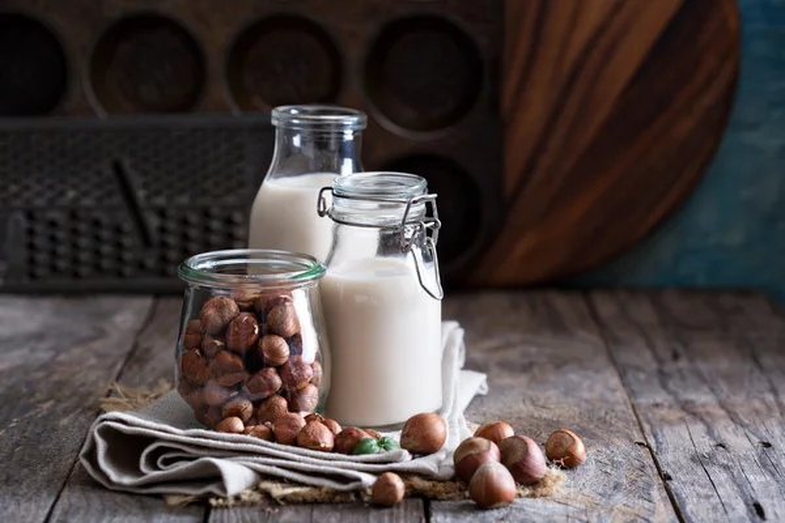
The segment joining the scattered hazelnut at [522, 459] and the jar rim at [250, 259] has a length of 16.8 cm.
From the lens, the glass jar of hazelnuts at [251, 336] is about 85.2 cm away.
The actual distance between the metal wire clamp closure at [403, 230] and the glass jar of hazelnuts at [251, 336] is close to 8.7 cm.
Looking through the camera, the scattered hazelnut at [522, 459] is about 84.7 cm away.
